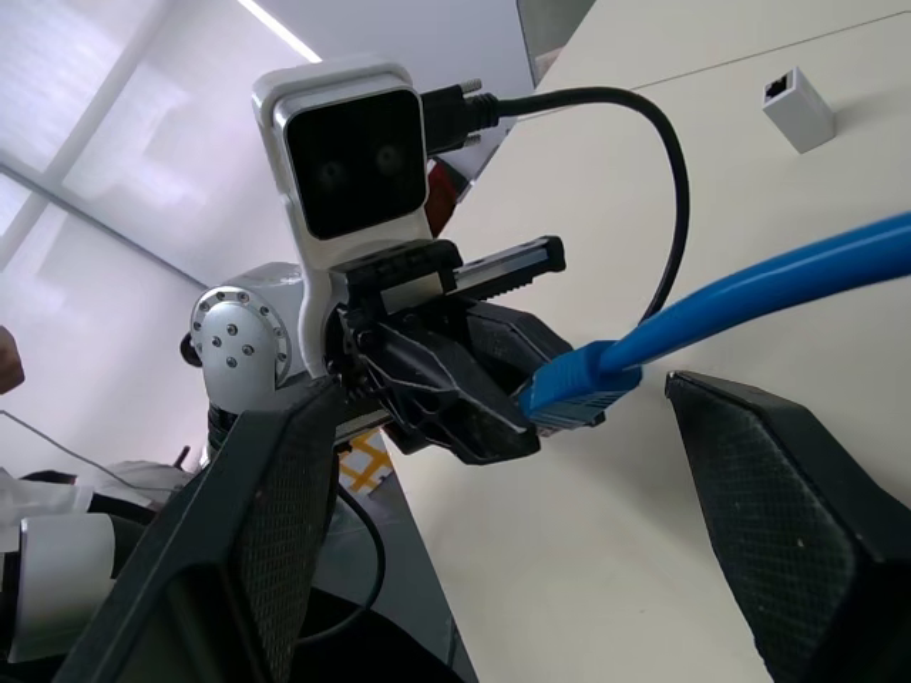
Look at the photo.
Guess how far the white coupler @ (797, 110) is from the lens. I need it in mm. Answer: 256 mm.
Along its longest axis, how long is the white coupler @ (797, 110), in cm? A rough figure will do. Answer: 4 cm.
